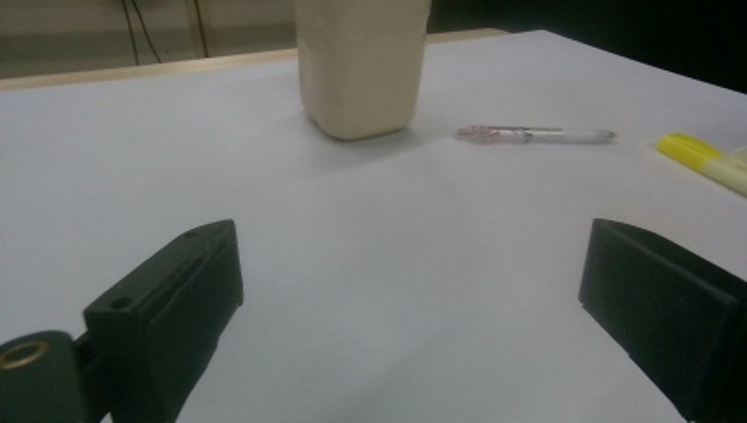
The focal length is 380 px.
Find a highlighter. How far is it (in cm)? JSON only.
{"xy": [705, 161], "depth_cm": 30.3}
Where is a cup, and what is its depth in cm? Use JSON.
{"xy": [362, 67], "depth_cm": 26.6}
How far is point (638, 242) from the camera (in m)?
0.08
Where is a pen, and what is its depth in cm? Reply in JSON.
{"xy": [534, 134], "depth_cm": 32.8}
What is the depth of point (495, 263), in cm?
21.4
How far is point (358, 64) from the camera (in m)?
0.26
